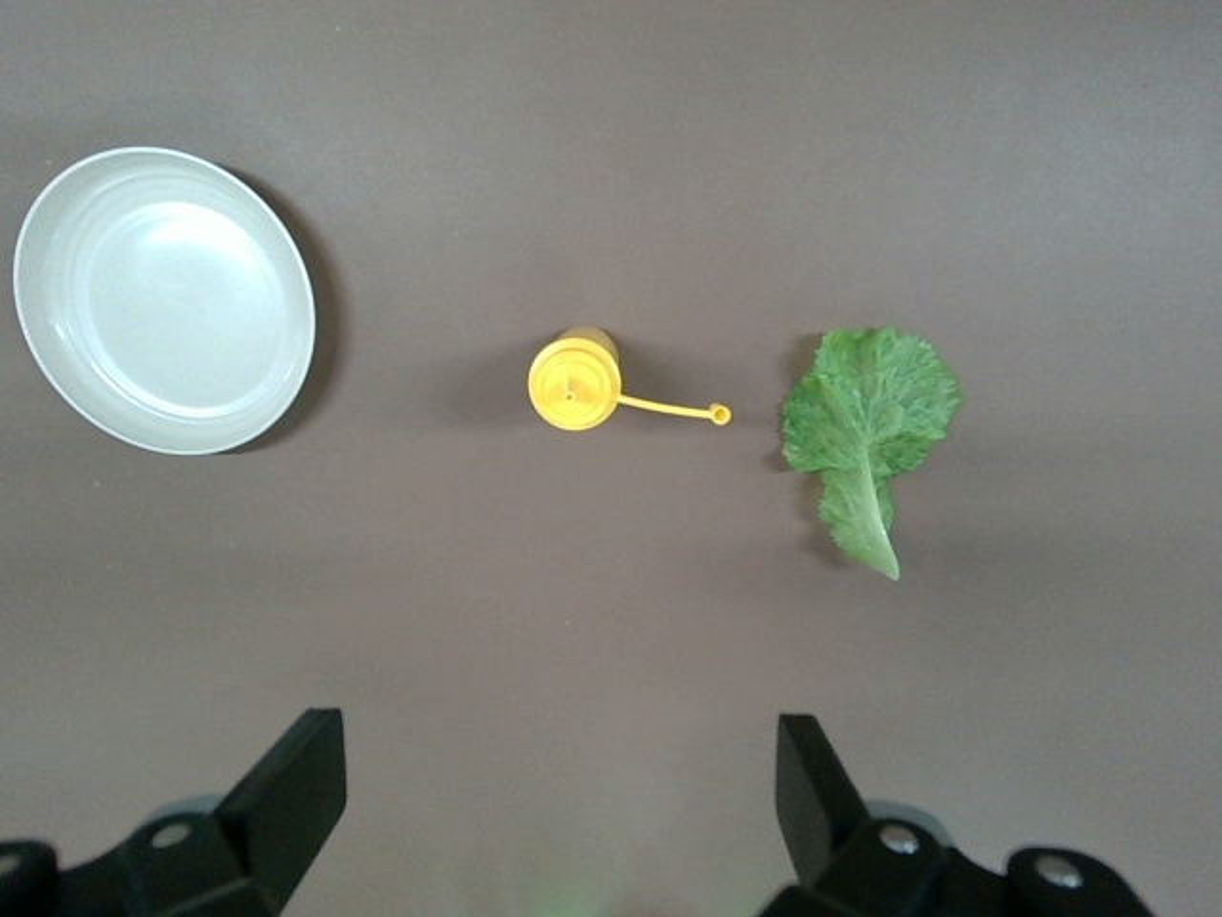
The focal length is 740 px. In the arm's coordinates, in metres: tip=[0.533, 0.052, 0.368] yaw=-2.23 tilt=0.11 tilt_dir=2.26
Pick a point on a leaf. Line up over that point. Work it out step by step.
Leaf: at (875, 400)
Where the gripper would land: (607, 431)
Offset right in the image ≈ 0.182 m
Offset up in the image ≈ 0.023 m
Image right, in the arm's axes = (cos(yaw), sin(yaw)) = (cos(-2.23), sin(-2.23)) = (-0.612, -0.790)
Image up, in the arm's axes = (-sin(yaw), cos(yaw)) = (0.790, -0.612)
Move = offset right * image right + offset up * image up = 0.182 * (-0.612, -0.790) + 0.023 * (0.790, -0.612) = (-0.093, -0.158) m
New position = tip + move = (0.533, 0.052) + (-0.093, -0.158) = (0.440, -0.106) m
Length of the move = sqrt((-0.093)^2 + (-0.158)^2) = 0.183 m
Lined up already (within 0.02 m)? 0.183 >= 0.02, so no
